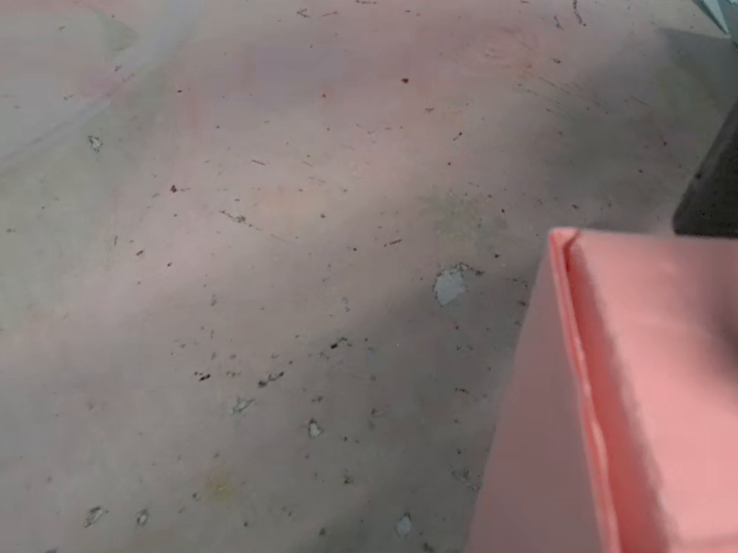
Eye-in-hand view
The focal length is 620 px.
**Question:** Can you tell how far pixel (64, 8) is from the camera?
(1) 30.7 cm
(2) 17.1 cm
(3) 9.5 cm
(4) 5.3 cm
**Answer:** 1

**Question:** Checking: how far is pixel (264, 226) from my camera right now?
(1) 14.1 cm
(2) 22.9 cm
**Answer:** 2

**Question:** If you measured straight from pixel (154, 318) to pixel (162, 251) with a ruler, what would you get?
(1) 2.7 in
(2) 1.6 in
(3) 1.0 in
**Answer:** 3

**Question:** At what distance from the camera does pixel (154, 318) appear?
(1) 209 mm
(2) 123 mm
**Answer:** 1

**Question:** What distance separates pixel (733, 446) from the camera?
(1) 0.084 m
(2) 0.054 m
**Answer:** 2

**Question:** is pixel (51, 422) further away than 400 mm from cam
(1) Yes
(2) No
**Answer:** 2

